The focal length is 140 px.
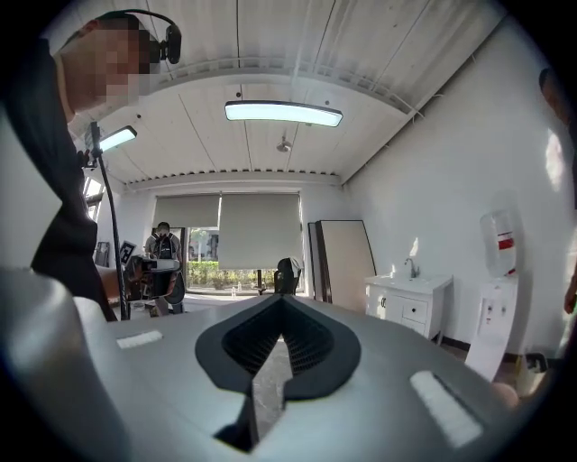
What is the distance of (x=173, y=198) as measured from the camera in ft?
8.377

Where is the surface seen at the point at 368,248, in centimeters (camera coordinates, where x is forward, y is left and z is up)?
(223.7, -145.3, -36.5)

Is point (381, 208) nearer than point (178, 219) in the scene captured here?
Yes

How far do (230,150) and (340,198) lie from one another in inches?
95.53

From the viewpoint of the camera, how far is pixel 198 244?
2507 millimetres

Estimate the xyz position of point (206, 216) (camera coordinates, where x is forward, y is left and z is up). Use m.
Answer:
(2.614, 1.736, 0.262)

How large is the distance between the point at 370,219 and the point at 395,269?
0.954 metres

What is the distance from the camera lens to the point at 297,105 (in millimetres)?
1014

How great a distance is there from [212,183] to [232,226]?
1.014 m

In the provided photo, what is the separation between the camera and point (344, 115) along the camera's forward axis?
1.402m

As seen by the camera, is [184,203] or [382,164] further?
[184,203]

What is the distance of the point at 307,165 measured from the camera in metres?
2.548

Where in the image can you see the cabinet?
(411,308)

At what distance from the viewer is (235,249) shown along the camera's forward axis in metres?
2.532

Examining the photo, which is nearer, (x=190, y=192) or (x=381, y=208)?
(x=381, y=208)

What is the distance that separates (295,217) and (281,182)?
783 millimetres

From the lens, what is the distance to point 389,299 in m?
1.277

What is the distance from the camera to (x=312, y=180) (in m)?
2.811
